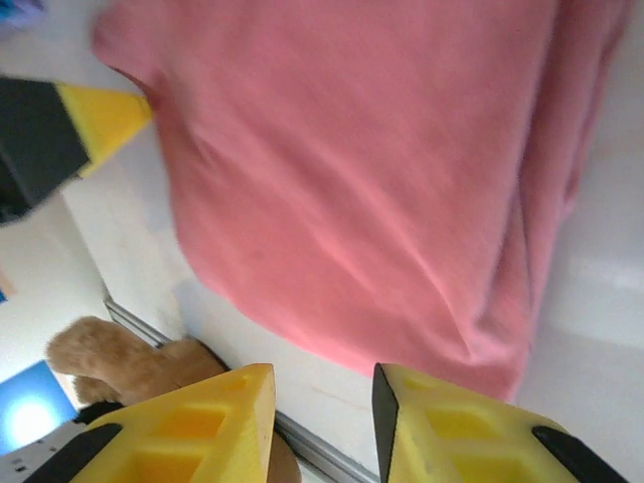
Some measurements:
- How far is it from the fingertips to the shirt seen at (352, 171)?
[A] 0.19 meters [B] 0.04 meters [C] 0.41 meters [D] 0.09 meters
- [D] 0.09 meters
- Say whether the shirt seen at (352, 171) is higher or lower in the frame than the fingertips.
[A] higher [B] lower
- [A] higher
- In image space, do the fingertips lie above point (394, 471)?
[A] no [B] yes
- [B] yes
